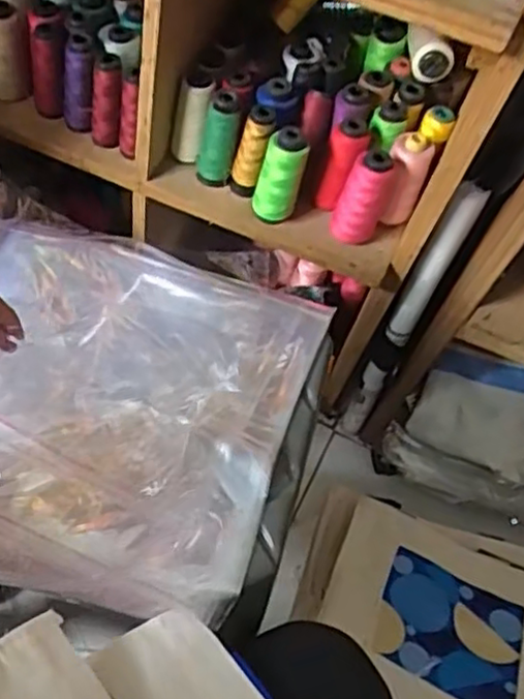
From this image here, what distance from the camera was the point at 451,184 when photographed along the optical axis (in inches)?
31.18

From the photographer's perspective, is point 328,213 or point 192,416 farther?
point 328,213

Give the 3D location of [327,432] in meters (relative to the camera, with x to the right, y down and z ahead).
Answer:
(0.096, 0.138, 1.158)

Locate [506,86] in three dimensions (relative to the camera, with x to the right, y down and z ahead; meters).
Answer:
(0.212, -0.233, 0.698)

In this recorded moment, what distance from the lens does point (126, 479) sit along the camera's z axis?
0.507 m

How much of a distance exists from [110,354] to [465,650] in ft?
1.664

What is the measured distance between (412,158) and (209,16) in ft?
0.900

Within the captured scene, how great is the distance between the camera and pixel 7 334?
428mm

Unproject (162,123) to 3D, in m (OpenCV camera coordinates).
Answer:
(-0.125, -0.269, 0.861)

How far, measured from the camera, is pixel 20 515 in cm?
47.1

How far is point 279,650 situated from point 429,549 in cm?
44.7

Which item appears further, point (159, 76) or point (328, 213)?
point (328, 213)

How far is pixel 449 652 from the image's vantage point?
783 millimetres

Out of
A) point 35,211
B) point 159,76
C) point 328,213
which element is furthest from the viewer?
point 328,213

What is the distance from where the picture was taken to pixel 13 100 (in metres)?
0.942

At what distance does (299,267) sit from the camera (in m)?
1.144

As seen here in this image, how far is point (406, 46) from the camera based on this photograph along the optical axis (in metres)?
0.929

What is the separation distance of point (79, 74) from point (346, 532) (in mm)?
645

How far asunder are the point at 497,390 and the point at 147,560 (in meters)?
0.705

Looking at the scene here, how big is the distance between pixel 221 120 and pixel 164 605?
583 millimetres

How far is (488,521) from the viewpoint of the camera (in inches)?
43.37

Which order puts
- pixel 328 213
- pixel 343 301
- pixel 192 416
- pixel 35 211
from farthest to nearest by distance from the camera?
pixel 343 301 → pixel 328 213 → pixel 35 211 → pixel 192 416
